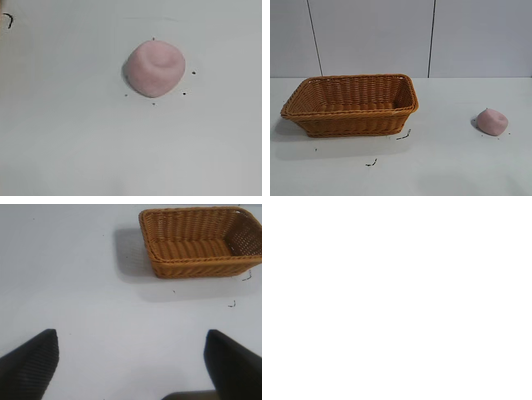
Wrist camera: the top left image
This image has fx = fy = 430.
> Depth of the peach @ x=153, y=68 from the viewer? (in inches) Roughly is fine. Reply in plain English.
Along the camera's viewing axis, the peach @ x=153, y=68 is 18 inches out.
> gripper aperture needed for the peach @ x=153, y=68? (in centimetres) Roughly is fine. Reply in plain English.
For the peach @ x=153, y=68, the width is 7 centimetres.
